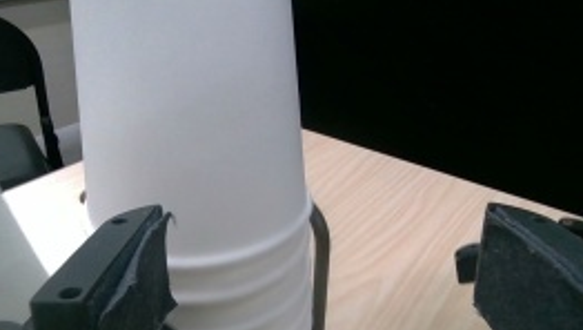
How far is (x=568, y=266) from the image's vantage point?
2.98 inches

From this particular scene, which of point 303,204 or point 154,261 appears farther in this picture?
point 303,204

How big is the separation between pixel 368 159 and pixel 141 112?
0.426m

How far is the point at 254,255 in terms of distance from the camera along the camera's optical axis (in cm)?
16.8

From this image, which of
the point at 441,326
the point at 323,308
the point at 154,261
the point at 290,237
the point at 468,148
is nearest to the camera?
the point at 154,261

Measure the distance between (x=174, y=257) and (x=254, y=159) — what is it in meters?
0.043

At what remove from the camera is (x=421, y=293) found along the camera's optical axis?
355 millimetres

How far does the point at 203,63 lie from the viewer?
139mm

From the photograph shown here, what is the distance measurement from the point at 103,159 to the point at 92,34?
0.038 metres

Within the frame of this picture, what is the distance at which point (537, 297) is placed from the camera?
82mm

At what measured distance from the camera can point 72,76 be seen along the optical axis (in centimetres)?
167.2

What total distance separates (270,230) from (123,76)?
2.78 inches

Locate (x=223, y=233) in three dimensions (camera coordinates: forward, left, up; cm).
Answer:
(15.9, 2.3, -2.3)

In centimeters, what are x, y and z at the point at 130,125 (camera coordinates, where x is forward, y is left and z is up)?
(14.4, 4.8, 1.2)

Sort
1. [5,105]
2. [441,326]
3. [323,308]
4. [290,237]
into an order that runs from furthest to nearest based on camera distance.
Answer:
[5,105], [441,326], [323,308], [290,237]

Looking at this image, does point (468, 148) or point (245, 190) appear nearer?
point (245, 190)

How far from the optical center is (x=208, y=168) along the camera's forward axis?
149 millimetres

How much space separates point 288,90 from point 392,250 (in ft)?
0.880

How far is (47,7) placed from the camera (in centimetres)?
154.4

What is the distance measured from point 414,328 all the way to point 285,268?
18.1cm

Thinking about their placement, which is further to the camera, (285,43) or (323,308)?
(323,308)

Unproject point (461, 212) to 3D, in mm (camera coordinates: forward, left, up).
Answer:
(451, -158, -45)

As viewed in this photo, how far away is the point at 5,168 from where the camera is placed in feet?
3.358
